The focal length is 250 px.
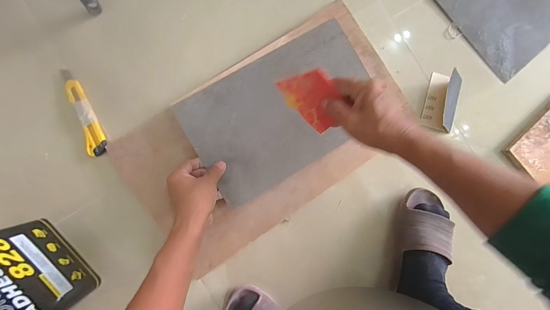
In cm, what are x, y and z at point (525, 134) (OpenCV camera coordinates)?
(51.2, -4.2, 51.0)

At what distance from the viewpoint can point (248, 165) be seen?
1.457 feet

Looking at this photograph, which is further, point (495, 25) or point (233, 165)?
point (495, 25)

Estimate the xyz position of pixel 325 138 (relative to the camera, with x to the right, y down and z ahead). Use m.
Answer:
(0.092, -0.030, 0.459)

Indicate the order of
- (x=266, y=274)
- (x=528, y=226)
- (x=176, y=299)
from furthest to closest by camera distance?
(x=266, y=274) → (x=176, y=299) → (x=528, y=226)

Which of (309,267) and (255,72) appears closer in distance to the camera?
(255,72)

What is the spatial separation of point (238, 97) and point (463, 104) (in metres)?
0.464

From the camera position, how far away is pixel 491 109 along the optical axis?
0.523m

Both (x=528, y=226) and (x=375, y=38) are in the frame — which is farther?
(x=375, y=38)

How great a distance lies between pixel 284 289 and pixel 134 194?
0.342m

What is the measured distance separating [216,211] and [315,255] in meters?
0.215

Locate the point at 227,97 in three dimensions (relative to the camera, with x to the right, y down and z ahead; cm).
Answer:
(-8.5, -10.4, 44.9)

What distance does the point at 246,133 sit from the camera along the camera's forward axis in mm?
445

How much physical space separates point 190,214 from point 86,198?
27.7cm

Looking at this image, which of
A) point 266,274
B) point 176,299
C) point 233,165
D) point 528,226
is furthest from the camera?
point 266,274

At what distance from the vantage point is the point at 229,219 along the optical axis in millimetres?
465

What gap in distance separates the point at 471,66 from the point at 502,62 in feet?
0.212

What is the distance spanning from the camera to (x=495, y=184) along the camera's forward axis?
239 mm

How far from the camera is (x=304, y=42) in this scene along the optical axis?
46.2 centimetres

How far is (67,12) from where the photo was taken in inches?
18.45

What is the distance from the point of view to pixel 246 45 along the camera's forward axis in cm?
54.6

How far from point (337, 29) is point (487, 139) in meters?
0.388

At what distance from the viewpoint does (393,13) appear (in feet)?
1.687
